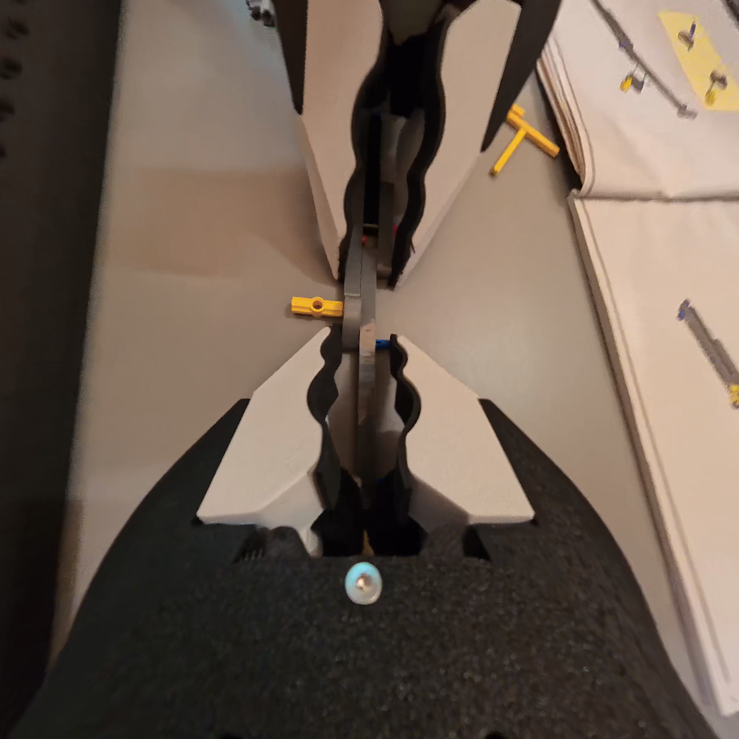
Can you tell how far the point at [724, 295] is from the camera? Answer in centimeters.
roughly 19.1 centimeters

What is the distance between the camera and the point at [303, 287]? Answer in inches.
roughly 6.1 inches

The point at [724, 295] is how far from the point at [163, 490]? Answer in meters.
roughly 0.301 meters

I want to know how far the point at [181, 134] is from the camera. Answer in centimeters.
roughly 16.1 centimeters

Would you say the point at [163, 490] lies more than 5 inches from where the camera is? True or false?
false

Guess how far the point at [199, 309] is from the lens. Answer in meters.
roughly 0.145 meters

